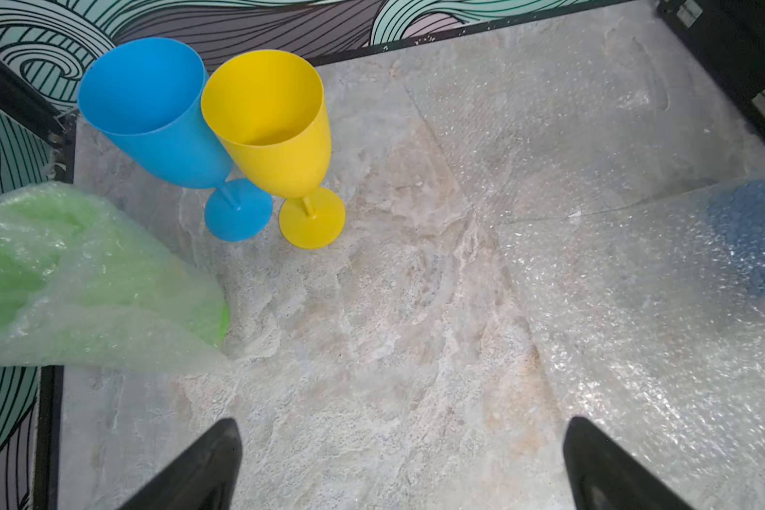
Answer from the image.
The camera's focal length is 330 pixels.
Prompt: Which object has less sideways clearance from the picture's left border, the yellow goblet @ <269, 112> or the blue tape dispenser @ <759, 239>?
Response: the yellow goblet

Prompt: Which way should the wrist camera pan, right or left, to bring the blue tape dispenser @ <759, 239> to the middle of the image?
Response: right

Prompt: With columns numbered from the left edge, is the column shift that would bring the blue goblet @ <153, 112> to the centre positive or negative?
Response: positive

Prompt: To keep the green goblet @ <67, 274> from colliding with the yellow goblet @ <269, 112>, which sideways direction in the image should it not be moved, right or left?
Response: right

